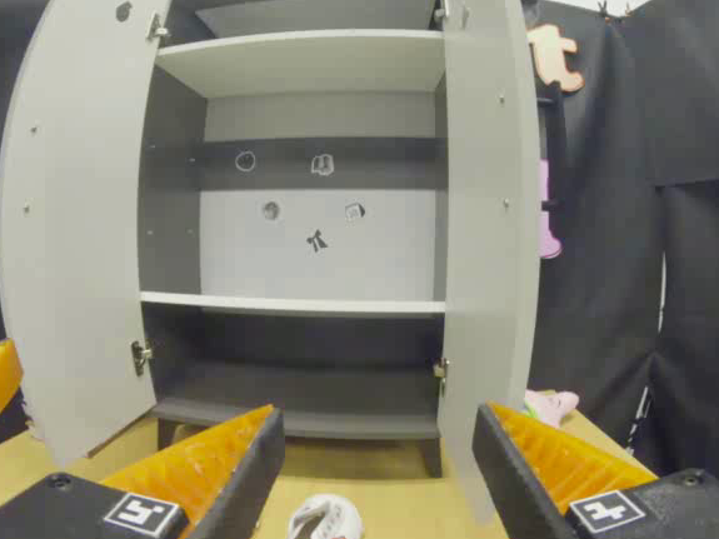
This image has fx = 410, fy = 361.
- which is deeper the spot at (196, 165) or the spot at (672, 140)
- In this photo, of the spot at (196, 165) and the spot at (672, 140), the more distant one is the spot at (672, 140).
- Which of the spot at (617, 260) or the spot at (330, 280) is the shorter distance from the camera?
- Between the spot at (330, 280) and the spot at (617, 260), the nearer to the camera turns out to be the spot at (330, 280).
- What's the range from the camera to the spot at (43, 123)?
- The depth at the spot at (43, 123) is 258 millimeters.
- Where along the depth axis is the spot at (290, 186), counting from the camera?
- The spot at (290, 186) appears at a camera distance of 611 millimeters.
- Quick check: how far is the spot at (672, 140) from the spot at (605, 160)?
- Measured in 3D, the distance from the spot at (672, 140) to the spot at (605, 160) is 256 millimeters.
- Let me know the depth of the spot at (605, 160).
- The spot at (605, 160) is at a depth of 794 millimeters.
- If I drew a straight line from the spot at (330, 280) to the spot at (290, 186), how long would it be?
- The distance of the spot at (330, 280) from the spot at (290, 186) is about 180 millimeters.
